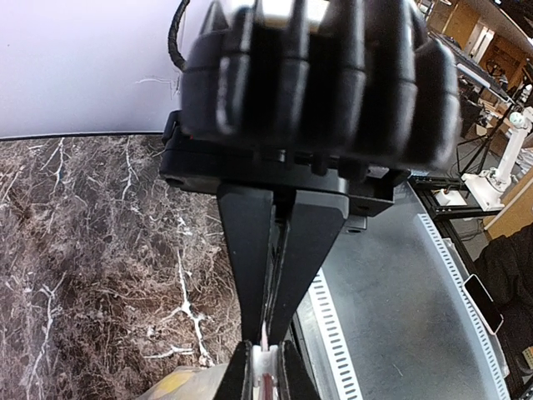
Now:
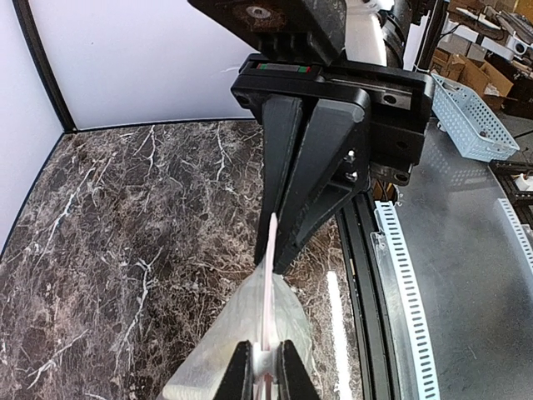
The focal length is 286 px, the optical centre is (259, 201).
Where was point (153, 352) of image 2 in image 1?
[63, 386]
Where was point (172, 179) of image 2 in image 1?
[77, 197]
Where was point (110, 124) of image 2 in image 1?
[20, 135]
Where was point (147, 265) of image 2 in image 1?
[51, 291]
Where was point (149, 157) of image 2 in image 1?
[56, 173]
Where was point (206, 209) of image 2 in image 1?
[111, 231]
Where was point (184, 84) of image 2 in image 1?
[96, 95]
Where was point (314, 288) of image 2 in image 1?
[223, 315]
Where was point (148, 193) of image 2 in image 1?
[53, 212]
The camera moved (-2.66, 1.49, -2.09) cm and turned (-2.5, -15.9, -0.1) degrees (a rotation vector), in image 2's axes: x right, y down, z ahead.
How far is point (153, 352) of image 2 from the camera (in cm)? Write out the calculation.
Match in image 1: (63, 386)
Lens distortion: too large to triangulate
Depth ≈ 36.3 cm
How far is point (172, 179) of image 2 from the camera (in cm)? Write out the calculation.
Match in image 1: (77, 197)
Lens distortion: too large to triangulate
Depth ≈ 57.1 cm
